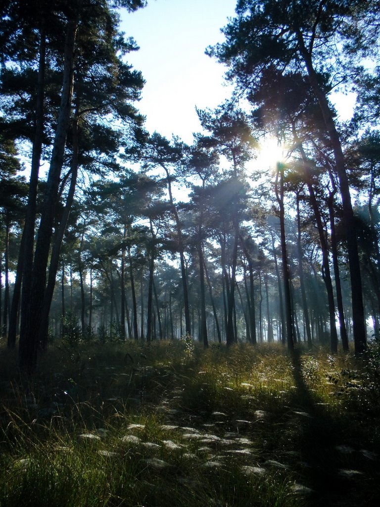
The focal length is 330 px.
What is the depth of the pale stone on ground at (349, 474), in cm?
282.2
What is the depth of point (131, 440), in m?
3.115
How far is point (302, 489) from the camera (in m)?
2.580
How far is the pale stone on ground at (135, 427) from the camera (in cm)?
358.3
